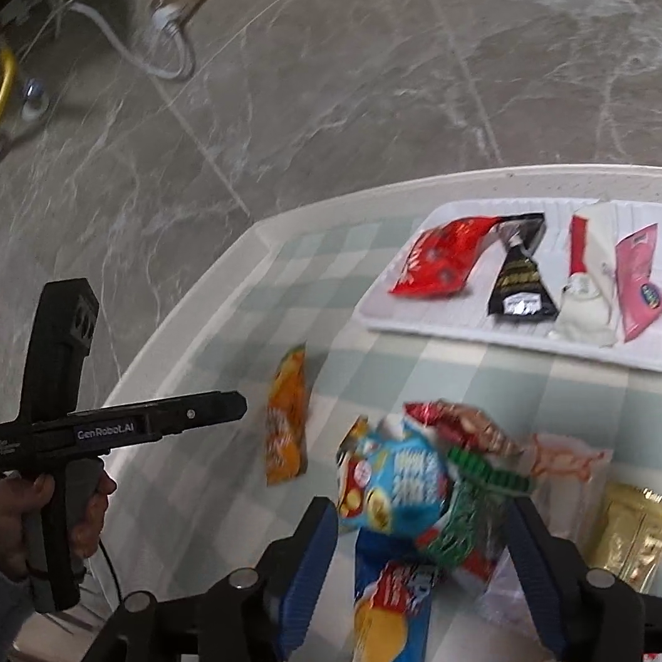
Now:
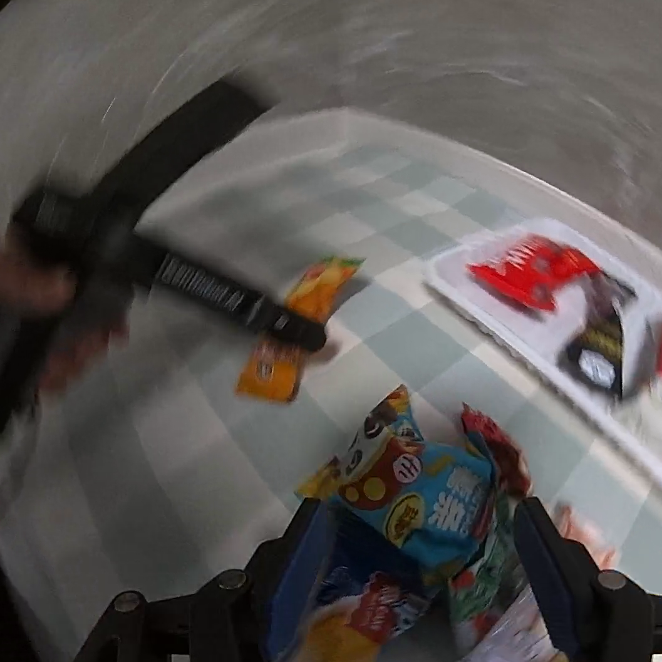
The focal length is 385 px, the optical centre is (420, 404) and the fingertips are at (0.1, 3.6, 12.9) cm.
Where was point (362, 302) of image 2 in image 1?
[328, 370]
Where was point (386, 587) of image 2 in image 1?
[397, 568]
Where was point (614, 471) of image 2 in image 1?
[585, 379]
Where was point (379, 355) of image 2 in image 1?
[353, 401]
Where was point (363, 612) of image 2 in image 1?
[383, 593]
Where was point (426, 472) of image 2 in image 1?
[375, 469]
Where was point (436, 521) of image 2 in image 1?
[400, 501]
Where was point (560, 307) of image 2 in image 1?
[476, 274]
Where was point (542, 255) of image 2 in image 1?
[429, 246]
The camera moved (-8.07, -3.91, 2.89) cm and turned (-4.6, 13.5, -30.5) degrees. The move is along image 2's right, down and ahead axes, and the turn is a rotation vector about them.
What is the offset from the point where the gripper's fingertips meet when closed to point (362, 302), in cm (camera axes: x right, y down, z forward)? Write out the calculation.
Match in image 1: (328, 370)
Lens distortion: small
With the camera's turn undone = (328, 370) rotated by (4.6, -13.5, 30.5) degrees = (269, 264)
Shift in x = 269 - 362 = -93 px
Pixels from centre = 269 - 420 = -151 px
Depth = (focal length · move right - pixels from centre · move ahead) / shift = (385 · (-8.07) - (-151) · 2.89) / (-93) = (-3106.95 - (-436.39)) / (-93) = -2670.56 / (-93) = 28.7 cm
Right of the camera ≈ -4.5 cm
Down from the camera ≈ -7.9 cm
From the fingertips = (right, down, depth) - fingertips = (-4.5, -7.9, 28.7) - (0.1, 3.6, 12.9) = (-4.6, -11.5, 15.8) cm
Between the fingers? no
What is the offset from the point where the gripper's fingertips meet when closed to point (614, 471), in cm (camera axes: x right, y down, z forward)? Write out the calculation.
Match in image 1: (585, 379)
Lens distortion: too large to triangulate
Estimated depth ≈ 23.6 cm
Right of the camera ≈ 13.3 cm
Down from the camera ≈ 4.6 cm
From the fingertips = (right, down, depth) - fingertips = (13.3, 4.6, 23.6) - (0.1, 3.6, 12.9) = (13.2, 1.0, 10.7) cm
Between the fingers? no
